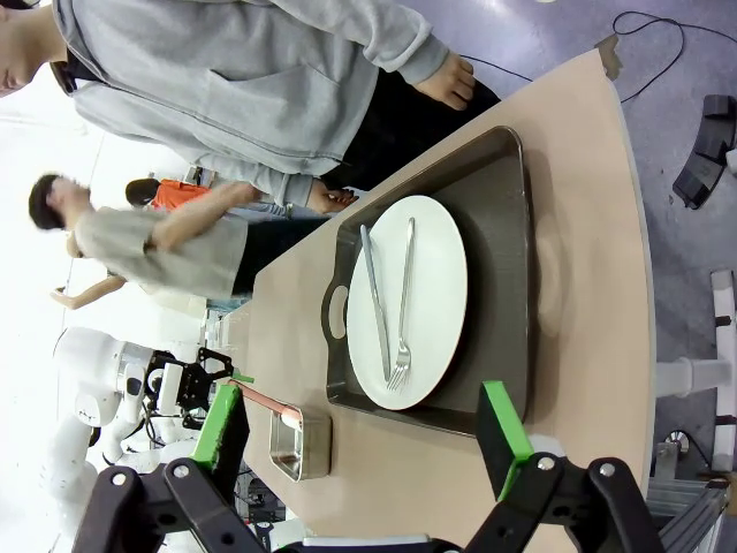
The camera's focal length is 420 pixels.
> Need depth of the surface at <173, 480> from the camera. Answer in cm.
8.6
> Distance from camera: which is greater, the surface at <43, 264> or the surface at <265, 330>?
surface at <43, 264>
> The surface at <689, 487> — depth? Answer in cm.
69.1
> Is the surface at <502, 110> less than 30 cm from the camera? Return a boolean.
false
